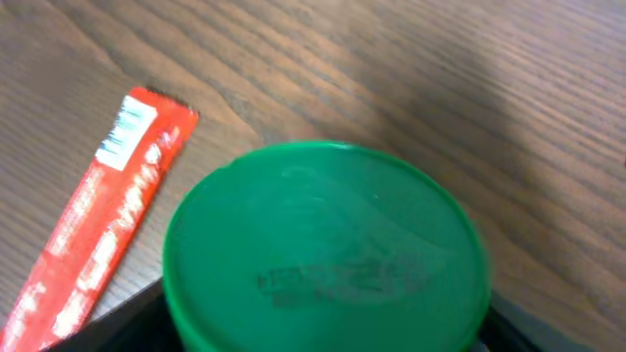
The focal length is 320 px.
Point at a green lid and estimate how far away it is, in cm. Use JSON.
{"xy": [325, 260], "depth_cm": 6.9}
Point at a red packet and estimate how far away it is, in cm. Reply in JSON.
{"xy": [96, 226], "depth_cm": 13.7}
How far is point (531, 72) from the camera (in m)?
0.174
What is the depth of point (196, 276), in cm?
6.4
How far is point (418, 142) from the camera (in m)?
0.162
